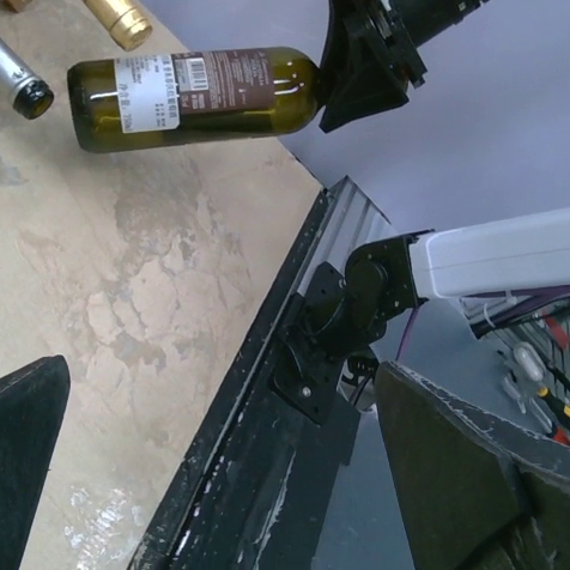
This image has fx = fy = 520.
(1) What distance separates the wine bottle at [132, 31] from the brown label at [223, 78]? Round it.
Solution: 8 centimeters
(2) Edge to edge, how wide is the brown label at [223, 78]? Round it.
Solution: 5 centimeters
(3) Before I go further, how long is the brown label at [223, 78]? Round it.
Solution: 8 centimeters
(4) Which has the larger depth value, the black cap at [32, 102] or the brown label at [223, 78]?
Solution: the brown label
